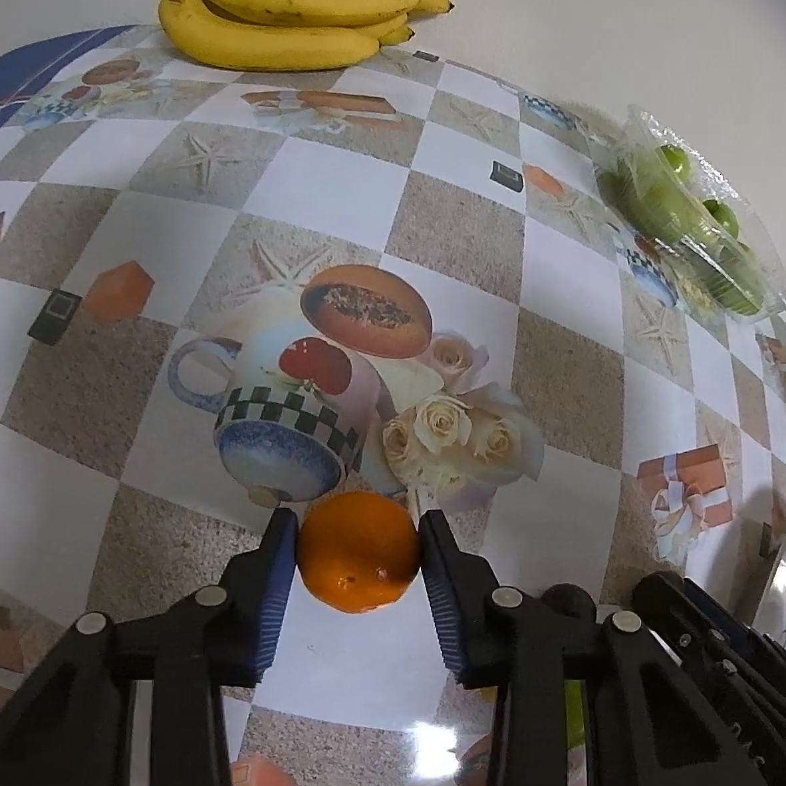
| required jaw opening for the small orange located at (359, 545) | 1.4 inches |
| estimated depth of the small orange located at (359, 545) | 4.2 inches |
